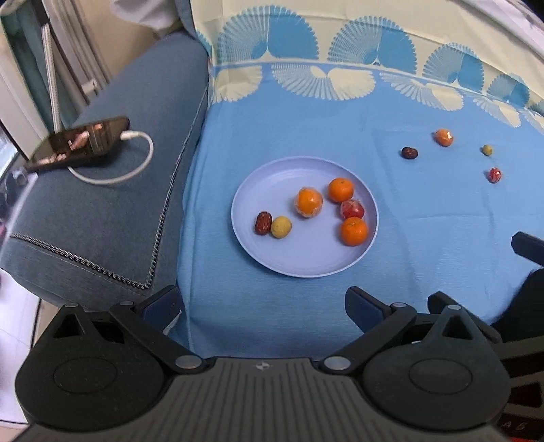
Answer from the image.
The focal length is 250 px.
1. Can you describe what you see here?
A pale plate holding small, colourful fruit-like items sits on a blue and cream patterned fabric beside a dark grey padded armrest, with more of the items scattered on the fabric and a black gripper in the foreground.
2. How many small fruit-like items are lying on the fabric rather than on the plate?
Four
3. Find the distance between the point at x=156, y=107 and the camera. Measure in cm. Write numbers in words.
Thirty-four centimetres.
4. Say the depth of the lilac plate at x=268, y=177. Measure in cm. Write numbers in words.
Thirty-eight centimetres.
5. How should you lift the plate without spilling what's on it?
Grip the rim firmly and keep it level
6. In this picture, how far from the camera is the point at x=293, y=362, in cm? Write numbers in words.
Six centimetres.
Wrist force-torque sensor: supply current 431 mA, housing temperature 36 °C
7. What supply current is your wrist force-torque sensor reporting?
431 mA
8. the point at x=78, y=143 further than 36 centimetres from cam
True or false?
False.
